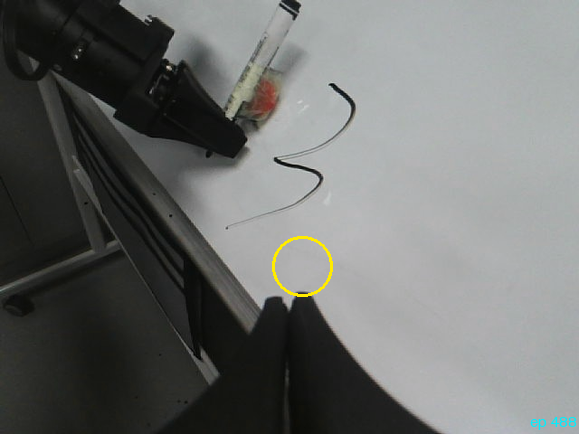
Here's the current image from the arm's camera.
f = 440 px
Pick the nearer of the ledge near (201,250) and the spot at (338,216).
the spot at (338,216)
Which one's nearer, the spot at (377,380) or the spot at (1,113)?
the spot at (377,380)
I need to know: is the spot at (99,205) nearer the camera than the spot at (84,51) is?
no
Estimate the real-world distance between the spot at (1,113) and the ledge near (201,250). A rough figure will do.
0.78 m
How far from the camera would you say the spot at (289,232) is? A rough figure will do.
0.33 m
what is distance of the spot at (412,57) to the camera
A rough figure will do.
0.31 m
